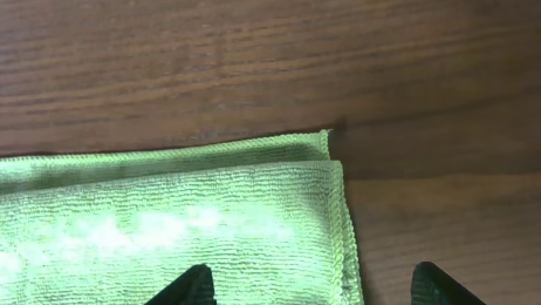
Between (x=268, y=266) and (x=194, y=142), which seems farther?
(x=194, y=142)

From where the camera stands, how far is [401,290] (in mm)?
170

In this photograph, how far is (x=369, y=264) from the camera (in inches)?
6.86

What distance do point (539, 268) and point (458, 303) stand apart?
5.02 inches

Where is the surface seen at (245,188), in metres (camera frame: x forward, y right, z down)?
(0.164, -0.010, 0.015)

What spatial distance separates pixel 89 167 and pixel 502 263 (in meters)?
0.21

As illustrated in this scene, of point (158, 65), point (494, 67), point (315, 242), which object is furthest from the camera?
point (158, 65)

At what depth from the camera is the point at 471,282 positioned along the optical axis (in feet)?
0.54

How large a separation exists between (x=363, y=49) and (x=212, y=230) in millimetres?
117

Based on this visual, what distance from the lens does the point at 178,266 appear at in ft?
0.57

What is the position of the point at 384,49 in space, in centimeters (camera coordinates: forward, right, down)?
(19.2, 5.9, -5.3)

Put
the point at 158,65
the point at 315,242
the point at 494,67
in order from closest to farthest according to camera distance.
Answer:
the point at 315,242 < the point at 494,67 < the point at 158,65

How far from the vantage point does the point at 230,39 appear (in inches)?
8.24

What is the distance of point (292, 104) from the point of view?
19.6cm

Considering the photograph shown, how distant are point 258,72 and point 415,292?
0.14m

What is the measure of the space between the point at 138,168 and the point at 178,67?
0.190 ft

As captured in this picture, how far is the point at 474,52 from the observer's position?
0.597ft

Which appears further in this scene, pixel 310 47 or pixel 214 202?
pixel 310 47

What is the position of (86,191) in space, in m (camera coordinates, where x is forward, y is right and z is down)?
(0.180, -0.083, 0.018)

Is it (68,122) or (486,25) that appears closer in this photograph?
(486,25)

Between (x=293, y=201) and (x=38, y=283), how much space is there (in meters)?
0.12

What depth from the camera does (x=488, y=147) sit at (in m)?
0.17

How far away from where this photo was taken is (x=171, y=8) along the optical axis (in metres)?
0.22
